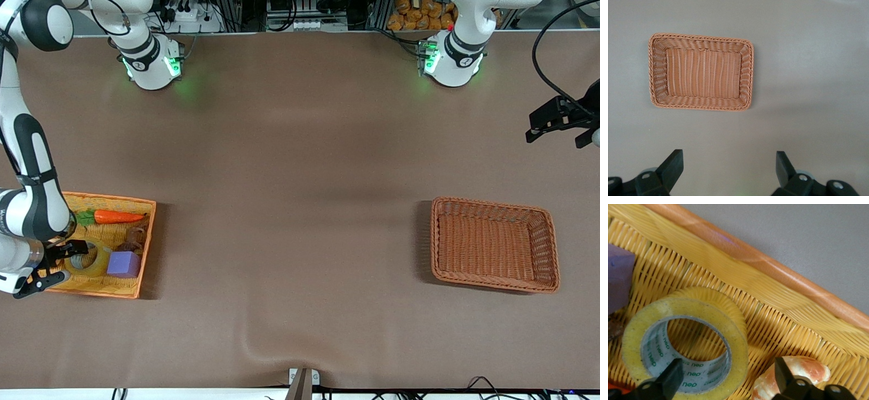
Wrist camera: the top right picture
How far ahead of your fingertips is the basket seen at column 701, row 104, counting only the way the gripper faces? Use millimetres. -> 408
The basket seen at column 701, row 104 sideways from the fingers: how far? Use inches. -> left 5.1
